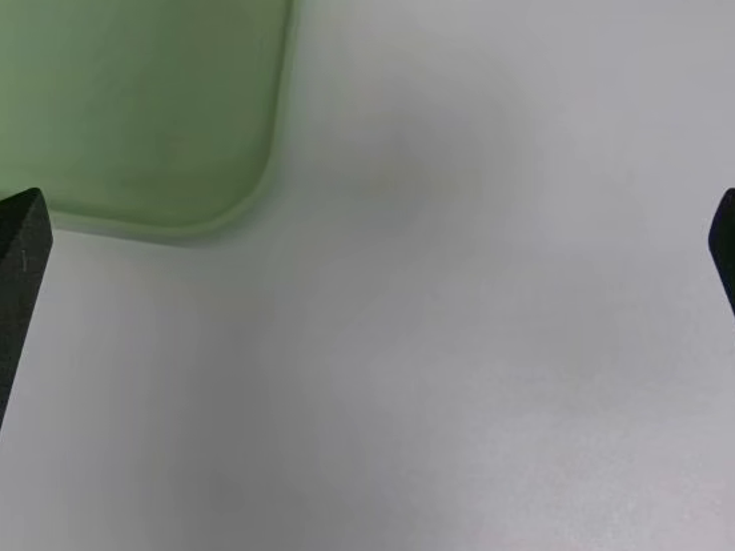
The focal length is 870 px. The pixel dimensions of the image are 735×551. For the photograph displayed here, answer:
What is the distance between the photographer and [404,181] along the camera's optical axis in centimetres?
29.4

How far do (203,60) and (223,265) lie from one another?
0.237 feet

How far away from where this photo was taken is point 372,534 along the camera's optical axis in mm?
291

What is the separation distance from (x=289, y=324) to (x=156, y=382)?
0.051 meters

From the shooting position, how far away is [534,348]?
289 mm

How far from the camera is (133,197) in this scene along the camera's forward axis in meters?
0.299

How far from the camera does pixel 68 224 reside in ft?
0.980

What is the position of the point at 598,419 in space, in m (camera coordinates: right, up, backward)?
(0.074, -0.047, -0.287)

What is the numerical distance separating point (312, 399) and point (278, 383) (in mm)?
13

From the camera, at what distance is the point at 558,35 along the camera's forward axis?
292 mm

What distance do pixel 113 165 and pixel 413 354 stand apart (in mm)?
124

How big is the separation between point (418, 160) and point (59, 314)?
0.137 m

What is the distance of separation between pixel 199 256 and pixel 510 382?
0.114 metres

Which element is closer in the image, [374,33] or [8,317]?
[8,317]

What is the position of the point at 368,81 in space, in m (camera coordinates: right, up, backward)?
(0.000, 0.066, -0.295)

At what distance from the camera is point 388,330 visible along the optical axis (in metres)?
0.293

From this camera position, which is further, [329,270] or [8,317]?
[329,270]

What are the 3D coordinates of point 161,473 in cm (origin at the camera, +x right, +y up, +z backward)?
(-7.2, -6.9, -29.7)

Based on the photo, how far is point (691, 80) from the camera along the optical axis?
28.9 cm

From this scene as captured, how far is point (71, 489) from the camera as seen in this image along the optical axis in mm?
299
